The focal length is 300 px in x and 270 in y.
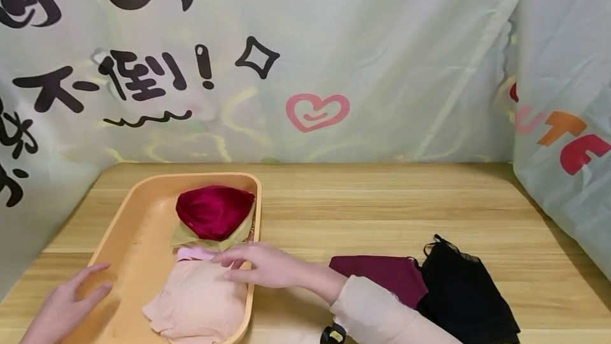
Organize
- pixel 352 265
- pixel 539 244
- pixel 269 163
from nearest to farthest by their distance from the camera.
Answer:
pixel 352 265
pixel 539 244
pixel 269 163

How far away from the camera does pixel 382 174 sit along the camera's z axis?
2.271 feet

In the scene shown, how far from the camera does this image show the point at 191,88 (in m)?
0.53

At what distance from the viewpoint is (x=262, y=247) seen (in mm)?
388

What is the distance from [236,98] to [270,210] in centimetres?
24.7

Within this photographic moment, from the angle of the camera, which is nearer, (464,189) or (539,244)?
(539,244)

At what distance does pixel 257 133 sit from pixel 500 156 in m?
0.56

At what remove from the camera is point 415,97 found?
0.56 metres

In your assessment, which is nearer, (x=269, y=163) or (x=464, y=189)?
(x=464, y=189)

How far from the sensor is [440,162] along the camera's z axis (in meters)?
0.72

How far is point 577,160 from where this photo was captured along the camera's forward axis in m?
0.51

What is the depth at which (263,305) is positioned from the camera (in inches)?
18.35

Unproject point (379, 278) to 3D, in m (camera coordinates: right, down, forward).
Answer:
(0.115, 0.184, 0.456)

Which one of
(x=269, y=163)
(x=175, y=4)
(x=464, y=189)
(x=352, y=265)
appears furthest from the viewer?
(x=269, y=163)

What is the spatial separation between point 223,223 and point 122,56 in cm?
33.4

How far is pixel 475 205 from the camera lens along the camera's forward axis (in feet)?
1.99

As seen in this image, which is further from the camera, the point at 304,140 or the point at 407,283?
the point at 304,140

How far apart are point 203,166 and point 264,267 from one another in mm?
434

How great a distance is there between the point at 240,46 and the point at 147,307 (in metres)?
0.46

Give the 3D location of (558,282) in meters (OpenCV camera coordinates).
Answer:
(0.417, 0.202, 0.476)

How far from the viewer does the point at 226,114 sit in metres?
0.59

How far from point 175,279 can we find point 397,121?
1.701ft

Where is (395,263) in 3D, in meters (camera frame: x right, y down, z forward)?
(0.148, 0.166, 0.481)
